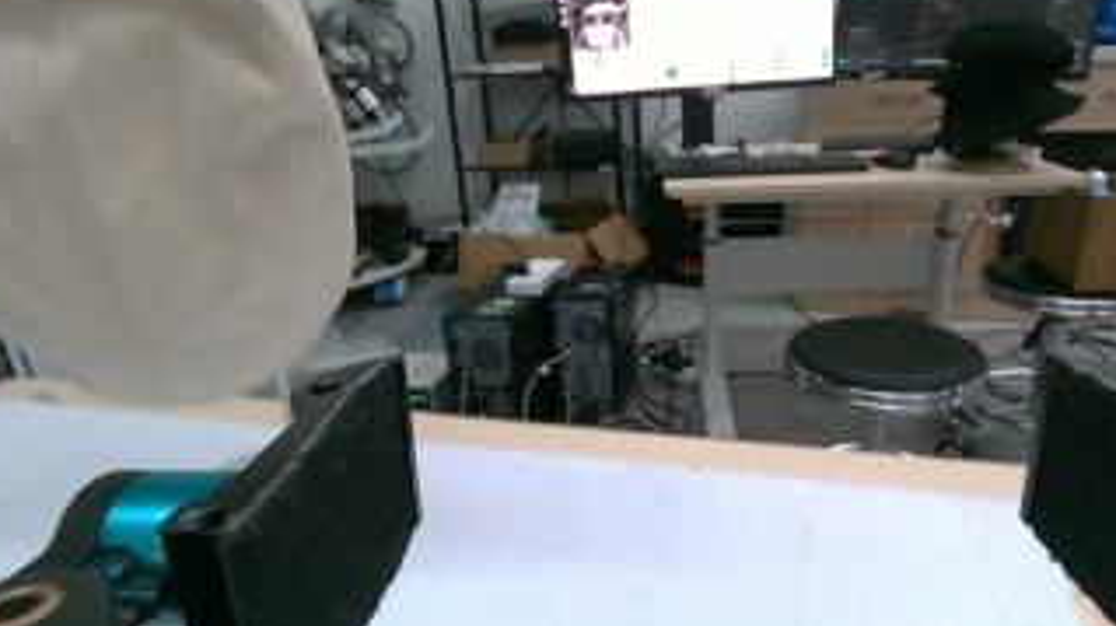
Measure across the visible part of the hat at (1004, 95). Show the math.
Real size ≈ 21.1 cm
Opposite edges: (991, 23), (1012, 137)
Size in pixels = √((1012 − 991)² + (137 − 23)²) = 116 px
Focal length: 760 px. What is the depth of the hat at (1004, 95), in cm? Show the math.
Distance from the camera = focal length × real size ÷ size in pixels = 760 × 21.1 ÷ 116 = 138.2 cm
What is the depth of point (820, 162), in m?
1.58
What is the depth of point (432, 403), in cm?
189.1
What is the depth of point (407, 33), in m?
3.34
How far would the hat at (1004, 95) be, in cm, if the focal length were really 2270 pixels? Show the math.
Distance from the camera = focal length × real size ÷ size in pixels = 2270 × 21.1 ÷ 116 = 412.9 cm
